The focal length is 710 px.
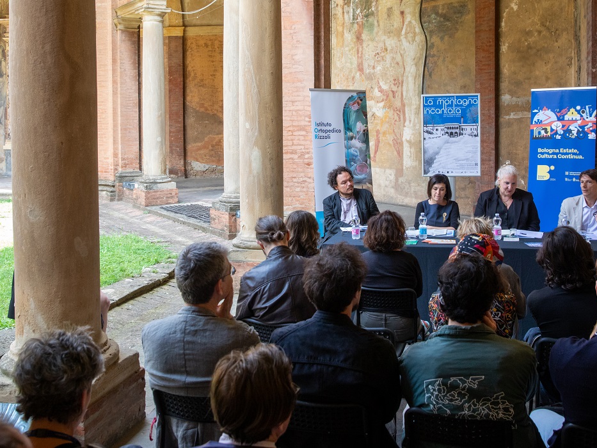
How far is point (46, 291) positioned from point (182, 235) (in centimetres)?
832

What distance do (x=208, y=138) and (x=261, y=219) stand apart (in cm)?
1804

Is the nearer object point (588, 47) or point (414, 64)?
point (588, 47)

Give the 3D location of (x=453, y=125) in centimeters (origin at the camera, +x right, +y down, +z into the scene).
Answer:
(194, -124, 905)

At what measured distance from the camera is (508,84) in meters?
12.3

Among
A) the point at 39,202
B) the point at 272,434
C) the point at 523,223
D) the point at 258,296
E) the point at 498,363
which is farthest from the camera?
the point at 523,223

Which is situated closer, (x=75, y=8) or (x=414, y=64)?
(x=75, y=8)

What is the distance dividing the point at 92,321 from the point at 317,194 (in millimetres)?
5110

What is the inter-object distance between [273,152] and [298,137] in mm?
3541

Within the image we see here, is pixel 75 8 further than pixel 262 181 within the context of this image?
No

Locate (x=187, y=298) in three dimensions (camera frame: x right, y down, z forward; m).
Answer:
(-0.45, 0.30, 2.88)

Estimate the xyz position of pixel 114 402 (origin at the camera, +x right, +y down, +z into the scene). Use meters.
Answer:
(-0.97, 0.94, 3.72)

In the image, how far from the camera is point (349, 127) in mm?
8588

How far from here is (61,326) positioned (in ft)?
11.2

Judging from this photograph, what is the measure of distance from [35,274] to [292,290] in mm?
1363

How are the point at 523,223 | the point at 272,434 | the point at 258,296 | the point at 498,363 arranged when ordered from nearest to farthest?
the point at 272,434 → the point at 498,363 → the point at 258,296 → the point at 523,223

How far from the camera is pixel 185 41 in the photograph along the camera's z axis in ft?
71.2

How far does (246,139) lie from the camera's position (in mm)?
7127

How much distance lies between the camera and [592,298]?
3613mm

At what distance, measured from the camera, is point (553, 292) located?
3.64 meters

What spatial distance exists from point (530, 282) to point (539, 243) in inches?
14.6

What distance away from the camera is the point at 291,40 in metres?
10.1

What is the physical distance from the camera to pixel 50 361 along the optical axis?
6.29 feet
